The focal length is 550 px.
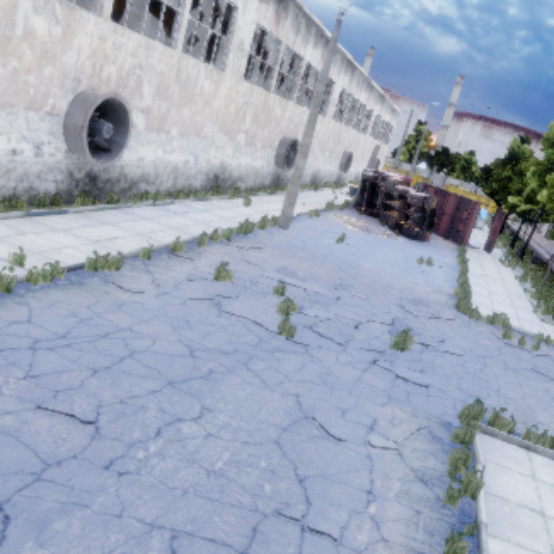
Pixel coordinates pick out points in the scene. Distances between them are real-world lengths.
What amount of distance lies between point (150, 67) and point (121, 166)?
3.41m

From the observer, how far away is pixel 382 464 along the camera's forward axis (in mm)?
7908

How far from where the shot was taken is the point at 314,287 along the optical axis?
16.2m

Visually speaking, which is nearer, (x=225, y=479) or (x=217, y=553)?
(x=217, y=553)

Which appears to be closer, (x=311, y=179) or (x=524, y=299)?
(x=524, y=299)

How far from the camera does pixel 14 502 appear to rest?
5.95m

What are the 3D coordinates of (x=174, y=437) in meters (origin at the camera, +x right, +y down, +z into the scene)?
(-1.27, 2.12, 7.54)

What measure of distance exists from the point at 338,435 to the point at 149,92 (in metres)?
15.2

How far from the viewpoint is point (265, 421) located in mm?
8378

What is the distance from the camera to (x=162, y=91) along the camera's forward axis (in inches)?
807

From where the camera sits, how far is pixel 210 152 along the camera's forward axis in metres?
25.5

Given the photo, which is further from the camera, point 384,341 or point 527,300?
point 527,300

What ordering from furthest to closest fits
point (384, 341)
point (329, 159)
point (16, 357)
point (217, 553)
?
point (329, 159), point (384, 341), point (16, 357), point (217, 553)

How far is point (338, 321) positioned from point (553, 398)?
18.4 ft

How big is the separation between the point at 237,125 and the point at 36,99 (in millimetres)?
12725

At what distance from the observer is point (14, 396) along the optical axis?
25.3 feet

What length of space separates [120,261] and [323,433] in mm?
6867

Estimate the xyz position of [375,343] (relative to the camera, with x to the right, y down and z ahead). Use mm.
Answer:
(2444, 1600, 12873)

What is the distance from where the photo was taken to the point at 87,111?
1645cm

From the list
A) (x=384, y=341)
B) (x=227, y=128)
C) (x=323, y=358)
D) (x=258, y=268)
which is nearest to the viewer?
(x=323, y=358)

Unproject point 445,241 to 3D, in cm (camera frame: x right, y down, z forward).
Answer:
(1158, -245, 3562)

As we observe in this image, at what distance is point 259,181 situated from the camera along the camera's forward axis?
3251cm

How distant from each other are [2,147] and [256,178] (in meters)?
17.9
